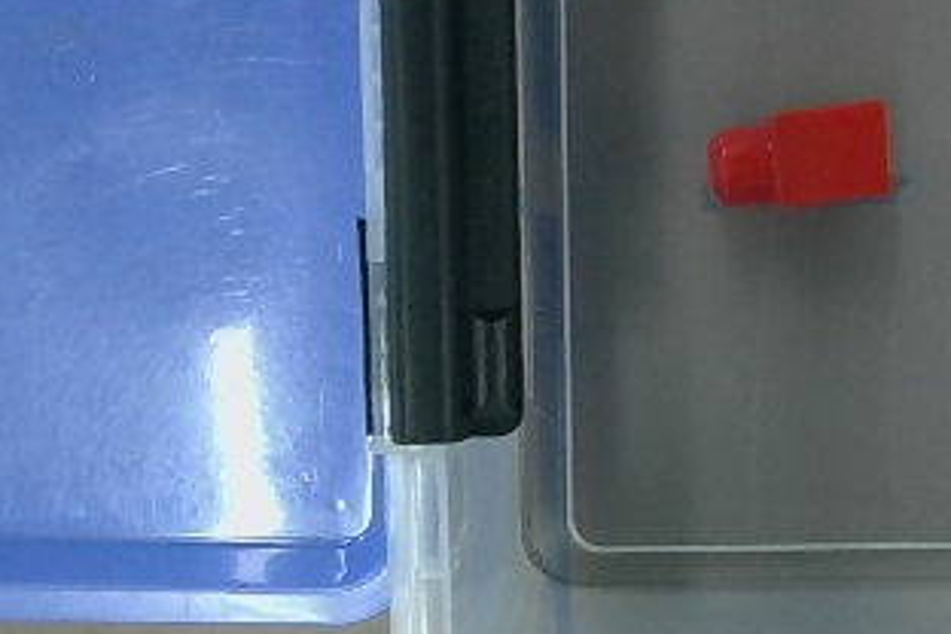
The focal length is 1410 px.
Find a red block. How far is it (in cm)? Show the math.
Pixel: (806, 156)
Endpoints: (712, 165), (888, 149)
Size in pixels = √((888 - 712)² + (165 - 149)²) = 177 px
True size ≈ 5.8 cm
Depth = focal length · true size / size in pixels = 1410 · 5.8 / 177 = 46.2 cm
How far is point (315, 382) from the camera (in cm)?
51.4
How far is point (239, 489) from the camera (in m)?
0.518
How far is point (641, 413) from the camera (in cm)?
50.9
